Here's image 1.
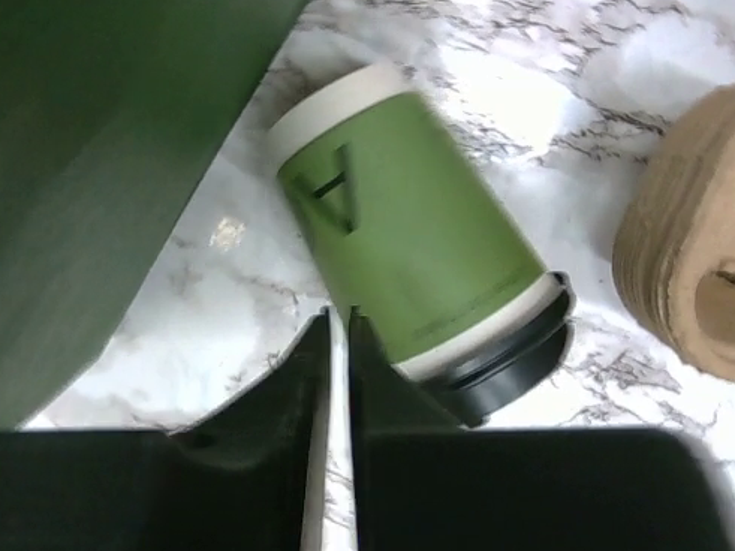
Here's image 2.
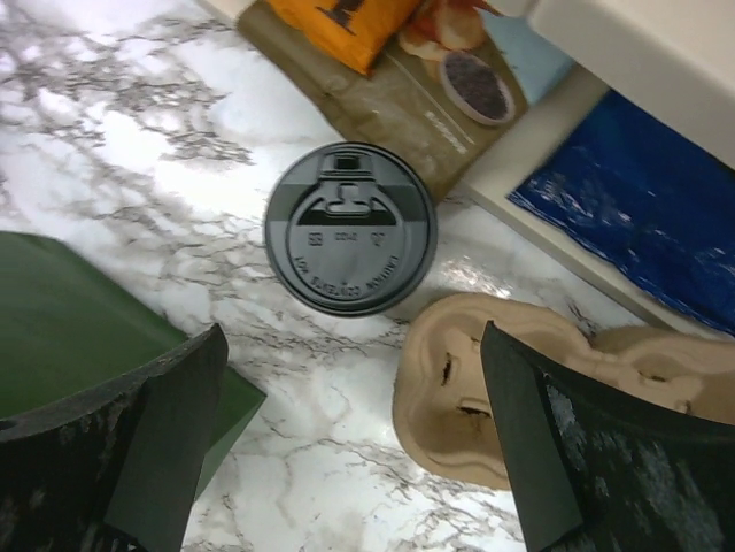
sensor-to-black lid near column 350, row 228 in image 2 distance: 223mm
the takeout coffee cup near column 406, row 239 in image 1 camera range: 203mm
